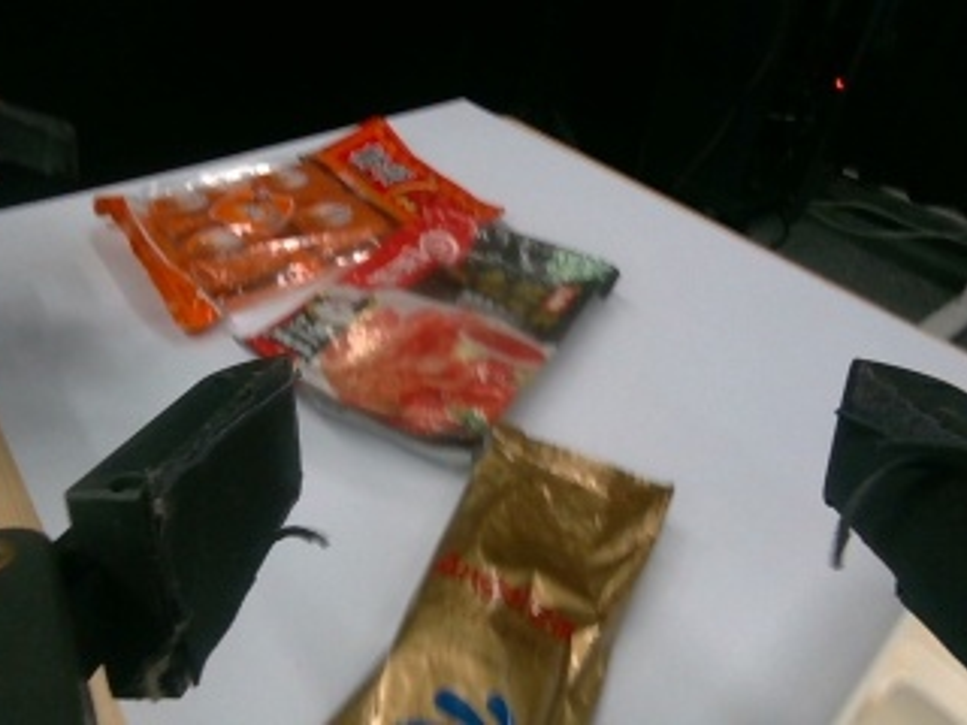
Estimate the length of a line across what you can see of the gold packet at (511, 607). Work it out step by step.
Physical size ≈ 7.7 cm
Opposite edges: (428, 577), (613, 645)
Size in pixels = sqrt((613 - 428)^2 + (645 - 577)^2) = 197 px
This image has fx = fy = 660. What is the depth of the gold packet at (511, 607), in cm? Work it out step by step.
Depth = focal length * physical size / size in pixels = 660 * 7.7 / 197 = 25.8 cm
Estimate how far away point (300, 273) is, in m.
0.439
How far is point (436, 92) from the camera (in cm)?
151.1
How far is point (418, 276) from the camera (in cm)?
40.9
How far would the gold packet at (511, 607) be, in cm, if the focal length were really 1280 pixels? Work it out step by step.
Depth = focal length * physical size / size in pixels = 1280 * 7.7 / 197 = 50.0 cm
